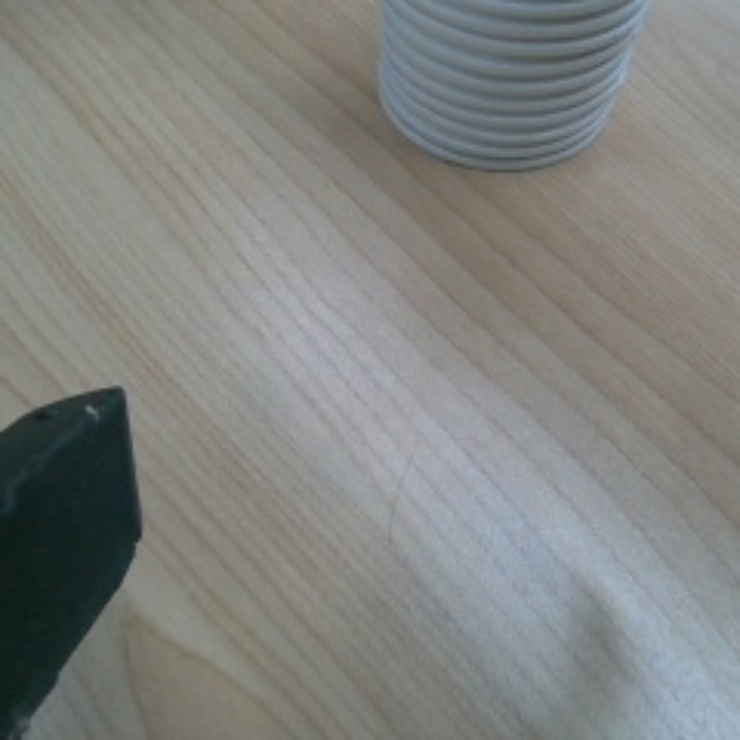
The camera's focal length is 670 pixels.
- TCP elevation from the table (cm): 3.8
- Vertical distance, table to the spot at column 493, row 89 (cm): 2.7
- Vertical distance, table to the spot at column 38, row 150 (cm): 0.0
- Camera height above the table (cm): 13.9
